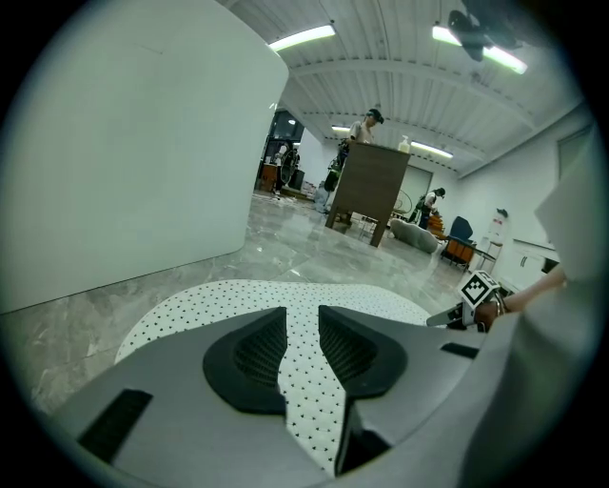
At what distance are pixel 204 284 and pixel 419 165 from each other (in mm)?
6508

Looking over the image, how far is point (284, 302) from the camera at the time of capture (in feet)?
0.89

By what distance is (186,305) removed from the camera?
0.18m

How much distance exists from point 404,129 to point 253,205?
4.39m

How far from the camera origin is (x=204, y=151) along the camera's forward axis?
0.746 ft

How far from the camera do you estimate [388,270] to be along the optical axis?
2.101 feet

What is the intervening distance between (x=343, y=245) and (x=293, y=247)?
36.8 centimetres

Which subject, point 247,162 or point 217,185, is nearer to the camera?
point 217,185

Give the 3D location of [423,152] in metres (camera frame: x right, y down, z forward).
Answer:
(4.100, -2.957, 3.536)

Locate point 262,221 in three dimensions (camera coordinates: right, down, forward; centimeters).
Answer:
(-22.9, -10.1, 79.5)

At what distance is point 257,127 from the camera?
0.32m

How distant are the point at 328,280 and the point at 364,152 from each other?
3.476ft

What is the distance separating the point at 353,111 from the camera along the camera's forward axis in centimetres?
300.9

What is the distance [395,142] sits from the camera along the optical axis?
145.29 inches

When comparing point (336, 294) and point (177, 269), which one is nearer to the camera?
point (177, 269)

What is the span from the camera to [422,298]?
0.43 m

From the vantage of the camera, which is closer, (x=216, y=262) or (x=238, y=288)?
(x=238, y=288)
